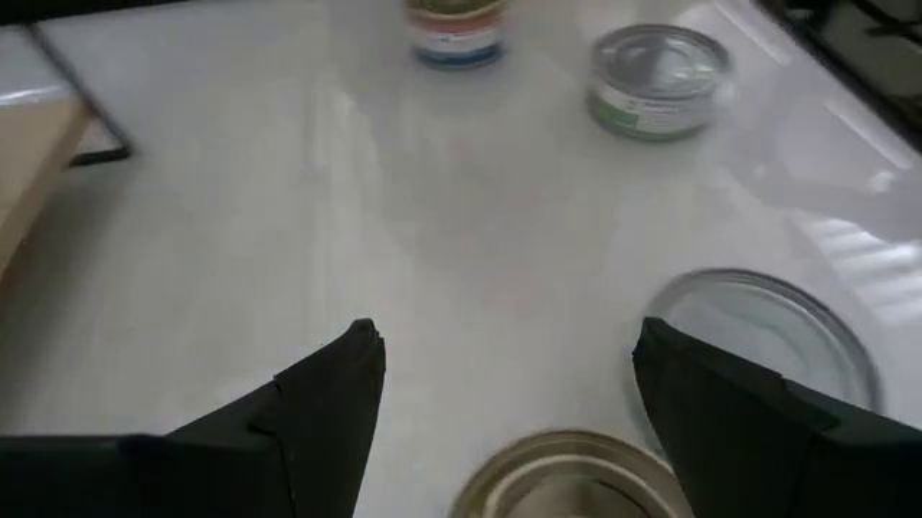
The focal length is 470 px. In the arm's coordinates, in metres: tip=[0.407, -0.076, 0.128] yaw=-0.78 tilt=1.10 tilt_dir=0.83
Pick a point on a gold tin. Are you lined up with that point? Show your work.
Gold tin: pixel (568, 482)
Spot straight below the gripper: (512, 449)
Offset right in the picture ≈ 0.018 m
Offset up in the picture ≈ -0.011 m
Picture right, in the arm's axes = (cos(yaw), sin(yaw)) = (cos(-0.78), sin(-0.78)) = (0.711, -0.703)
Picture up, in the arm's axes = (-sin(yaw), cos(yaw)) = (0.703, 0.711)
Move = offset right × picture right + offset up × picture up = 0.018 × (0.711, -0.703) + (-0.011) × (0.703, 0.711) = (0.005, -0.020) m
Target = tip + move = (0.407, -0.076) + (0.005, -0.020) = (0.412, -0.096) m
Distance to move = √(0.005² + (-0.020)²) = 0.021 m
Lined up (within 0.02 m)? 0.021 ≥ 0.02, so no
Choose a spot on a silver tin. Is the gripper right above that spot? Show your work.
Silver tin: pixel (762, 338)
Spot straight below the gripper: (512, 449)
Offset right in the picture ≈ 0.102 m
Offset up in the picture ≈ 0.042 m
Picture right, in the arm's axes = (cos(yaw), sin(yaw)) = (cos(-0.78), sin(-0.78)) = (0.711, -0.703)
Picture up, in the arm's axes = (-sin(yaw), cos(yaw)) = (0.703, 0.711)
Move = offset right × picture right + offset up × picture up = 0.102 × (0.711, -0.703) + 0.042 × (0.703, 0.711) = (0.102, -0.042) m
Target = tip + move = (0.407, -0.076) + (0.102, -0.042) = (0.509, -0.118) m
Distance to move = √(0.102² + (-0.042)²) = 0.110 m
Lined up (within 0.02 m)? 0.110 ≥ 0.02, so no
